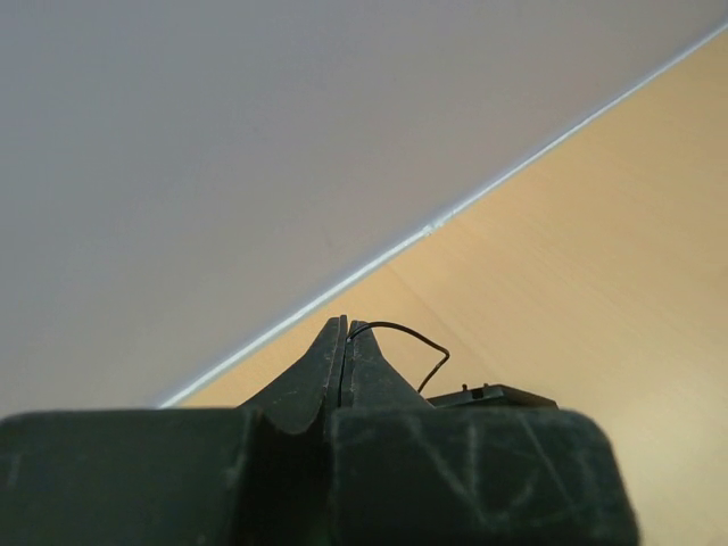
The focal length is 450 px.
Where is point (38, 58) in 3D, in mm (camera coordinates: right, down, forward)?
(-171, -115, 229)

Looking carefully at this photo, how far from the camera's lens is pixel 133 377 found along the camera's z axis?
0.40m

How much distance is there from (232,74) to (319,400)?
0.27 meters

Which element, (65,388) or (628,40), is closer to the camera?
(65,388)

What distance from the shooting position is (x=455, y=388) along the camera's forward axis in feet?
1.25

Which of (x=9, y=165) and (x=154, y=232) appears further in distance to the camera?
(x=154, y=232)

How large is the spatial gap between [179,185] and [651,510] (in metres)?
0.40

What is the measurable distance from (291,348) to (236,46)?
0.27 m

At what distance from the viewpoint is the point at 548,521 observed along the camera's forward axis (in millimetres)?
30

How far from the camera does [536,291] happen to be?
1.364ft

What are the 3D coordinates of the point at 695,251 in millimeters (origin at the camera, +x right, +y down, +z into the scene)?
(298, -25, 400)

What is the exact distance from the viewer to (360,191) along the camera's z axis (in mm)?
411

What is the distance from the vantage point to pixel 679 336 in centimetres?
36.0

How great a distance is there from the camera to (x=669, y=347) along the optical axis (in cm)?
35.7

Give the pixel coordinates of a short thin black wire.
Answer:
[427, 340]

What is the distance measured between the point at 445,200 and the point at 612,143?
0.21 metres

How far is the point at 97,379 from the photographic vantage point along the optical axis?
1.255 feet

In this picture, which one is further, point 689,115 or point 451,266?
point 689,115
